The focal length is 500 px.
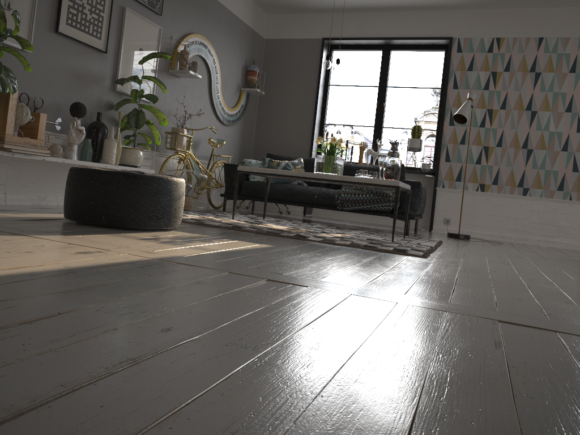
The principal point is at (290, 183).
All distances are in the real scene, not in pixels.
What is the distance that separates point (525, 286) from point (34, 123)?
11.2ft

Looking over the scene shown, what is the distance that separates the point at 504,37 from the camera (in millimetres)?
6512

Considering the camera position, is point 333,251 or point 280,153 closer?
point 333,251

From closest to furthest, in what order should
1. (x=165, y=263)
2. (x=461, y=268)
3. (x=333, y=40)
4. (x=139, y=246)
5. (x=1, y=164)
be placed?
(x=165, y=263)
(x=139, y=246)
(x=461, y=268)
(x=1, y=164)
(x=333, y=40)

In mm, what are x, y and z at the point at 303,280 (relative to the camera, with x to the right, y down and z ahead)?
(53, 369, 1911)

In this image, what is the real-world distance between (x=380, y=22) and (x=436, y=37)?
2.73 ft

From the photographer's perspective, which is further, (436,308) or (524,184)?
(524,184)

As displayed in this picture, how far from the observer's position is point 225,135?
6854 millimetres

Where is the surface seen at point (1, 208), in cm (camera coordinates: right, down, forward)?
(-194, 17, 336)

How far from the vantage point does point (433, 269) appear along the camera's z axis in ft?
8.74

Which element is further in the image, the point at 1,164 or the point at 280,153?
the point at 280,153

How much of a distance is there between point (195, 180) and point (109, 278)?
11.9ft

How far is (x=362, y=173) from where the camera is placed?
14.5ft

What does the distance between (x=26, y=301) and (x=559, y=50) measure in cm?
676

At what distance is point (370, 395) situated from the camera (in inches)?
33.9

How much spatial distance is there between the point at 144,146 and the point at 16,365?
4.16 meters

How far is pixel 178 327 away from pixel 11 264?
2.60 feet

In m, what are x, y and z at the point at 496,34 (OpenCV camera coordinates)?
(2.70, -1.94, 6.55)

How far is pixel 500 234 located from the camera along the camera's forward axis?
252 inches

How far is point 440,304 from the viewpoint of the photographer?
172 cm

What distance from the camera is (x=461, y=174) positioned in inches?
260

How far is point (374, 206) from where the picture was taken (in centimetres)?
521

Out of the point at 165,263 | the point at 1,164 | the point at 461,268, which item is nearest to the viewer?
the point at 165,263
